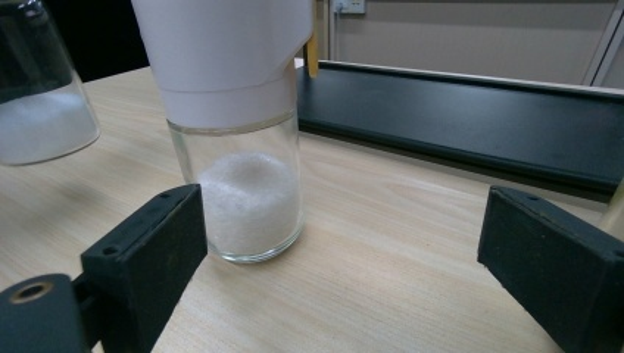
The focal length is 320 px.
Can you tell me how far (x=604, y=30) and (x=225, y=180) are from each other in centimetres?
167.0

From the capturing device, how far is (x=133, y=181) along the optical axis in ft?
0.817

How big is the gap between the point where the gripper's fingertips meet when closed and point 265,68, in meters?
0.055

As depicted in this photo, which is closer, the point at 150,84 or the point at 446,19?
the point at 150,84

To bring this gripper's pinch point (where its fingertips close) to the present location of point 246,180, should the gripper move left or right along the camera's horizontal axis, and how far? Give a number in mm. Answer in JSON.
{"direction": "left", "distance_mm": 38}

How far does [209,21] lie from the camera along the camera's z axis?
106 mm

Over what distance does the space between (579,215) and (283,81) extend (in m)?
0.200

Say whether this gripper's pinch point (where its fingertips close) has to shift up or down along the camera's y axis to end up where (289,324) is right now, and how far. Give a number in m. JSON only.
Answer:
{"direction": "down", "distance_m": 0.060}

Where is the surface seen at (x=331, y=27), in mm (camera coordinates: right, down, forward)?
(108, -800, 1707)

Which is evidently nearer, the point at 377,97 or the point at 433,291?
the point at 433,291

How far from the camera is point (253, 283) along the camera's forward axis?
0.162 metres

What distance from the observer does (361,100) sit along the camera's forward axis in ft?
1.171

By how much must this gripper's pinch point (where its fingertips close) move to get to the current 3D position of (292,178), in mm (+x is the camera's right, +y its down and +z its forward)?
(-18, -5, 46)

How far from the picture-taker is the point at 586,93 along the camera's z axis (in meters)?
0.335

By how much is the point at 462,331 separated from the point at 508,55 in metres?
1.614

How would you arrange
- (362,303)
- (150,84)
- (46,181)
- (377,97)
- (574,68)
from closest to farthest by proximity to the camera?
(362,303)
(46,181)
(377,97)
(150,84)
(574,68)

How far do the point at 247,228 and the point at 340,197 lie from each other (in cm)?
8.5

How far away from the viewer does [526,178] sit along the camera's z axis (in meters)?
0.232

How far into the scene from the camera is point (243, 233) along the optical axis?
0.157 meters

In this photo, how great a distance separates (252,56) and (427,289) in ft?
0.434

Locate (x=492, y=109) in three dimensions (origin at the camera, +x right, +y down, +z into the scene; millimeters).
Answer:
(184, -68, 323)

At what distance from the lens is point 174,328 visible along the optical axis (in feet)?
0.467

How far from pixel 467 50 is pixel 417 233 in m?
1.568

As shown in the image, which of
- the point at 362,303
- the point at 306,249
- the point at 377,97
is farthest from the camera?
the point at 377,97

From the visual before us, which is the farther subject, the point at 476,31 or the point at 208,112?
the point at 476,31

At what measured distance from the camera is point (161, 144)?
0.304 m

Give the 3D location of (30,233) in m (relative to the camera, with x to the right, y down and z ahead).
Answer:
(-0.178, 0.036, 0.200)
